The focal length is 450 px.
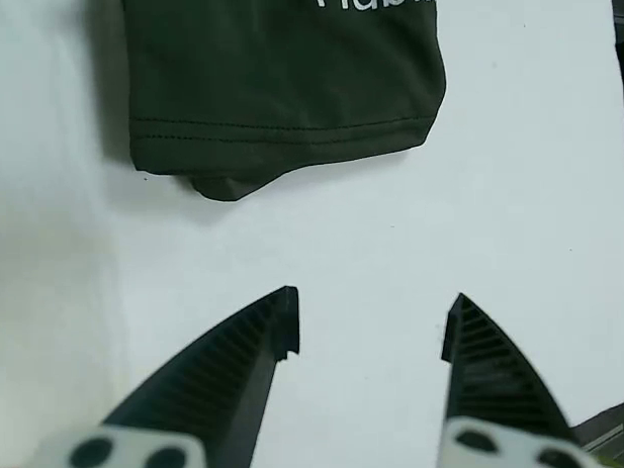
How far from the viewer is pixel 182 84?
18.1 centimetres

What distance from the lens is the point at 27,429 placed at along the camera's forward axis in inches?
7.12

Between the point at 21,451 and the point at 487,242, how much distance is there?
267mm

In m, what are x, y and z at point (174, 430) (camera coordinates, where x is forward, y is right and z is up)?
(0.082, -0.024, -0.035)

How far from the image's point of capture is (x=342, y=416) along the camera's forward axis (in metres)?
0.242

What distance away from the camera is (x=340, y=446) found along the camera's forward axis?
0.789 ft

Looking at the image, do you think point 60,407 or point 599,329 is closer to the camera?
point 60,407

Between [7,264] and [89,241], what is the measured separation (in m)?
0.030

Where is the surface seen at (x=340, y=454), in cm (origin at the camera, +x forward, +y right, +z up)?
(24.0, 1.5, -11.6)

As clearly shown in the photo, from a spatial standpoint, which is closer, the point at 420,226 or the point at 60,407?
the point at 60,407

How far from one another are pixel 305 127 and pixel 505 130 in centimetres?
16.3

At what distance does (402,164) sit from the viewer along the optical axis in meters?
0.265

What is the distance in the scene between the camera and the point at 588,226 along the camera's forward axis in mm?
339

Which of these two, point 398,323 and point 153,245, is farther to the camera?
point 398,323

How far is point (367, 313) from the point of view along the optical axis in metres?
0.251

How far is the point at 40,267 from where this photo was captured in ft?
0.608

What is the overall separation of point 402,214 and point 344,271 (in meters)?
0.050

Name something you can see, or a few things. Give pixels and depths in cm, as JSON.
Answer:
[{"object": "table", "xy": [394, 228], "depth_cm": 26.1}, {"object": "black shirt", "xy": [283, 77], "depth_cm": 21.0}]
